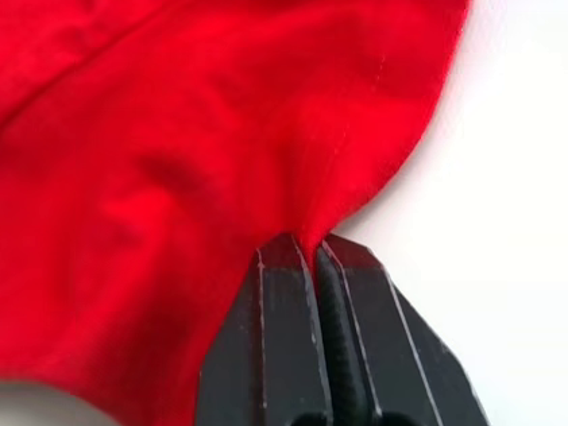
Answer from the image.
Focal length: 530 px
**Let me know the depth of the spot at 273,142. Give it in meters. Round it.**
It's about 0.11 meters away.

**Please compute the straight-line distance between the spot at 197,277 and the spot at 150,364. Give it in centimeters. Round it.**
The distance is about 2 centimeters.

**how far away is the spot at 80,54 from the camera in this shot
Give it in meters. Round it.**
The depth is 0.13 meters.

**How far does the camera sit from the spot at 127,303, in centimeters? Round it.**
10 centimeters from the camera.

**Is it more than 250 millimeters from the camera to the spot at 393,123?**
no

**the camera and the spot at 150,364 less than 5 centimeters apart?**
no

